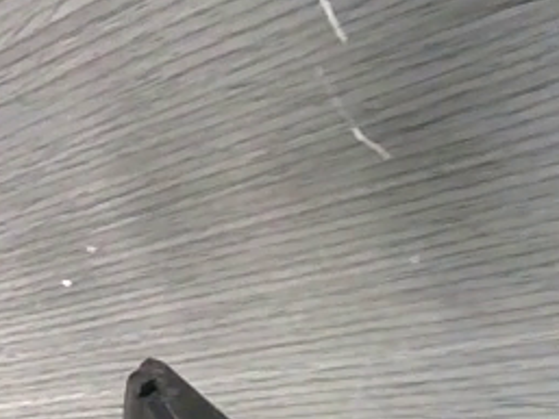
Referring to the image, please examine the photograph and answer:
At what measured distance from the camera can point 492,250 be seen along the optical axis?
17.3 cm

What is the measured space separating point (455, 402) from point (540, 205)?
39mm

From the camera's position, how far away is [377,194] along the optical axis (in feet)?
0.584

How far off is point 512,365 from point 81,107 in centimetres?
9.6

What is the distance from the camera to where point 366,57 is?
17.3cm

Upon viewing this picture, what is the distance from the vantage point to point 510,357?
0.176 meters

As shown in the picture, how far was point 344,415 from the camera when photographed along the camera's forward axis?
191 mm

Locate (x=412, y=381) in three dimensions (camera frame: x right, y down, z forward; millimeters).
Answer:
(23, 32, 184)

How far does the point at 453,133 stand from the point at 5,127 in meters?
0.097

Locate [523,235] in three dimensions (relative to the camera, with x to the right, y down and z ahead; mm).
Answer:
(38, 5, 170)

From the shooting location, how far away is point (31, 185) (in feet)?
0.688

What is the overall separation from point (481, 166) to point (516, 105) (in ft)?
0.036

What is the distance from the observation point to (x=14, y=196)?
0.696ft

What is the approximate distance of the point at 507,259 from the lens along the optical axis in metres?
0.172

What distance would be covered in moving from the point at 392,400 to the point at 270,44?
0.070 metres

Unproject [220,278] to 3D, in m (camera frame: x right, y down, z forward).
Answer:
(-0.012, 0.014, 0.195)

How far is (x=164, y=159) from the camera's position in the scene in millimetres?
194
